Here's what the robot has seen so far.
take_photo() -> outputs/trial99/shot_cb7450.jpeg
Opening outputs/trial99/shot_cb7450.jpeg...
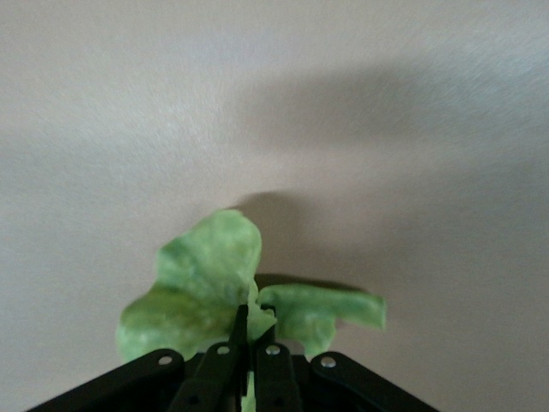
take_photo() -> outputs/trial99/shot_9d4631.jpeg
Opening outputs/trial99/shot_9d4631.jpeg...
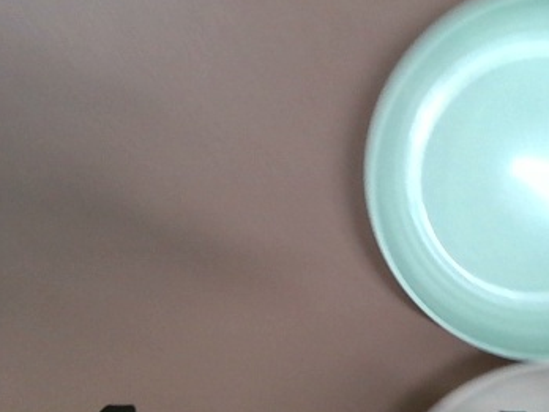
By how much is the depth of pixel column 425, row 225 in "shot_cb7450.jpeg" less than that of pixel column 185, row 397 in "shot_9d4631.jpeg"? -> 20.2cm
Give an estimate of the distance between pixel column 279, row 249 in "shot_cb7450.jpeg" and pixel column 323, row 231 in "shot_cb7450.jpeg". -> 2.4cm
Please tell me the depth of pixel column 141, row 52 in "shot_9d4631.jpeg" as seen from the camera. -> 34.8cm
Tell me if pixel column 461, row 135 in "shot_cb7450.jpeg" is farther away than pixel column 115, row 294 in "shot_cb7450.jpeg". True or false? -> false
